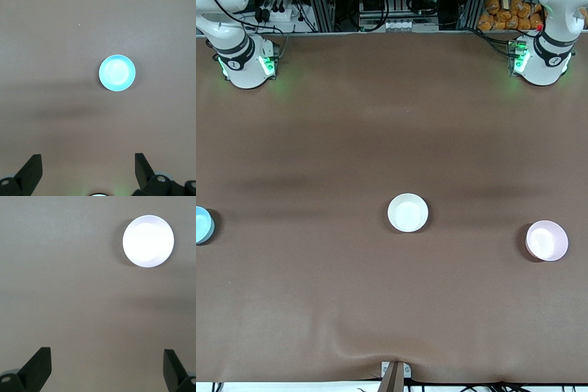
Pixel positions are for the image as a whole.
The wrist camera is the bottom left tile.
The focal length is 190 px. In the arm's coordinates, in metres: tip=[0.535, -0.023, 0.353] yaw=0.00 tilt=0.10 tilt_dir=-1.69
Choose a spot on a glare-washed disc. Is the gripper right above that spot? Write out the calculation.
Glare-washed disc: pixel (148, 241)
Spot straight below the gripper: (117, 286)
Error right in the image ≈ 0.081 m
Error up in the image ≈ 0.116 m
Image right, in the arm's axes = (cos(yaw), sin(yaw)) = (cos(0.00), sin(0.00)) = (1.000, 0.000)
Image up, in the arm's axes = (-sin(yaw), cos(yaw)) = (0.000, 1.000)
Move = error right * image right + error up * image up = 0.081 * (1.000, 0.000) + 0.116 * (0.000, 1.000) = (0.081, 0.116) m
Target = tip + move = (0.535, -0.023) + (0.081, 0.116) = (0.616, 0.093) m
Distance to move = sqrt(0.081^2 + 0.116^2) = 0.141 m
Lined up (within 0.02 m)? 0.141 >= 0.02, so no
